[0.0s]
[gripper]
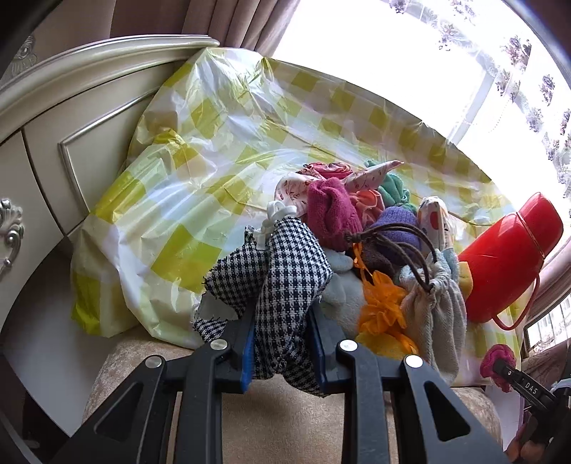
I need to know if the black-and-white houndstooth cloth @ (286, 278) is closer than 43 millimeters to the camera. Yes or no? no
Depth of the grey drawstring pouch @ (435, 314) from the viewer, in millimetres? 123 millimeters
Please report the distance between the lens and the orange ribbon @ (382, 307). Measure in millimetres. 134 millimeters
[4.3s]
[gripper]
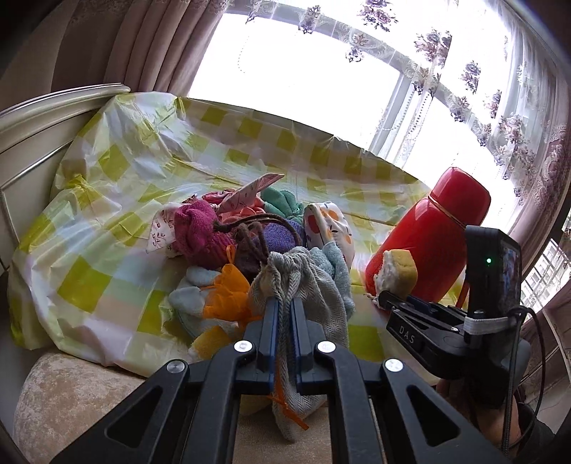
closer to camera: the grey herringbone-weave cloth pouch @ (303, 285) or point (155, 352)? the grey herringbone-weave cloth pouch @ (303, 285)
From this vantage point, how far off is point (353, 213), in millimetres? 531 millimeters
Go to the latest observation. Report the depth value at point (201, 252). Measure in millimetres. 215 millimeters
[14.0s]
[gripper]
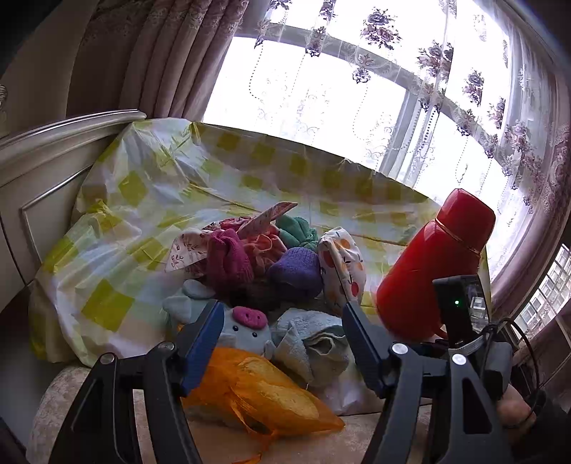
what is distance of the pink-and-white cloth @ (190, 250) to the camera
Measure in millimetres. 274 millimeters
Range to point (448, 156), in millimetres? 617 millimeters
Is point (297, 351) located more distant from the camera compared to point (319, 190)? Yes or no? no
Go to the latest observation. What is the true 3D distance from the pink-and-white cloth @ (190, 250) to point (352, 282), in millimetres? 213 millimeters
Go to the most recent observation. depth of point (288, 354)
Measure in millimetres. 196 millimeters
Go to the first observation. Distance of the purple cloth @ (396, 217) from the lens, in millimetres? 246 millimeters
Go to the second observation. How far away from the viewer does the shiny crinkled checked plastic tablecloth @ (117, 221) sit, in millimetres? 245 millimeters
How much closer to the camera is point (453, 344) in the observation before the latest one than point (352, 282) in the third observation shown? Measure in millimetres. 164 millimeters
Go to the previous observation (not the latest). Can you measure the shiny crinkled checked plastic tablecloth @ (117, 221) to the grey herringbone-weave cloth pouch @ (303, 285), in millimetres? 278 millimeters
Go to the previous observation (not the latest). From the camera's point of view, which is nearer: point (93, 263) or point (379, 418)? point (379, 418)
